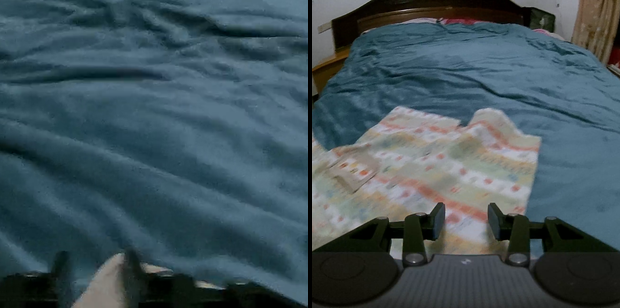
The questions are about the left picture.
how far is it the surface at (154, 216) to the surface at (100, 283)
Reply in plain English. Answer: They're about 0.065 m apart.
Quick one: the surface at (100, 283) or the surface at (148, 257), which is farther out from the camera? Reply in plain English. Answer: That would be the surface at (148, 257).
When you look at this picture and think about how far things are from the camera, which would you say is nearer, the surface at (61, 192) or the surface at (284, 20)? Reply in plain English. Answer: The surface at (61, 192) is in front.
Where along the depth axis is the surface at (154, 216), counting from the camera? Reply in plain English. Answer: It's about 0.194 m away.
